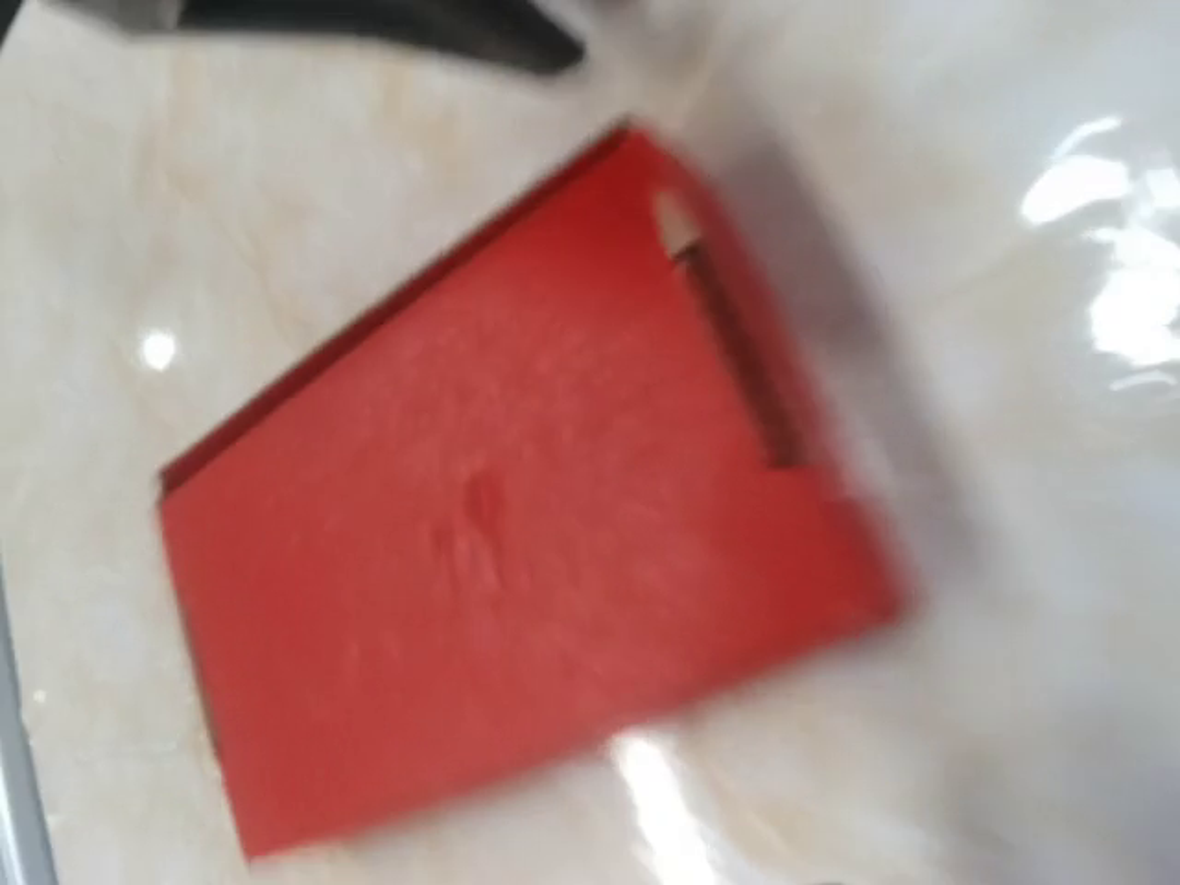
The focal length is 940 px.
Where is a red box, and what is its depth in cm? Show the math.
Location: (513, 524)
Opposite edges: (391, 298), (584, 747)
Span in pixels = sqrt((584 - 391)**2 + (747 - 298)**2) = 489 px
Real span ~ 8.4 cm
Depth = focal length * real span / span in pixels = 940 * 8.4 / 489 = 16.1 cm
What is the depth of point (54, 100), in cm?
30.6
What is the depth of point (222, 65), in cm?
24.9
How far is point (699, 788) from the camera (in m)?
0.16
